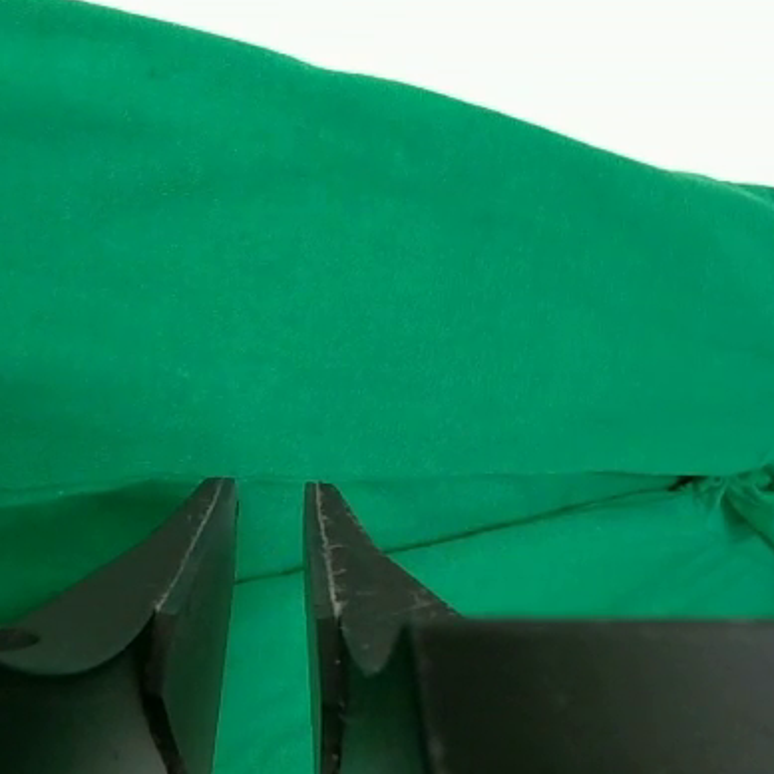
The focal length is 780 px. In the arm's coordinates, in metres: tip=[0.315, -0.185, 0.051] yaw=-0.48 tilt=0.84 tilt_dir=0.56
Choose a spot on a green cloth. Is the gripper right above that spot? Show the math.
Green cloth: pixel (34, 263)
Spot straight below the gripper: (205, 462)
Gap right in the image: about -0.034 m
Gap up in the image: about 0.044 m
Image right, in the arm's axes = (cos(yaw), sin(yaw)) = (cos(-0.48), sin(-0.48)) = (0.887, -0.462)
Image up, in the arm's axes = (-sin(yaw), cos(yaw)) = (0.462, 0.887)
Move = gap right * image right + gap up * image up = -0.034 * (0.887, -0.462) + 0.044 * (0.462, 0.887) = (-0.010, 0.055) m
New position = tip + move = (0.315, -0.185) + (-0.010, 0.055) = (0.305, -0.130) m
Distance to move = sqrt((-0.010)^2 + 0.055^2) = 0.056 m
Lined up (within 0.02 m)? 0.056 >= 0.02, so no
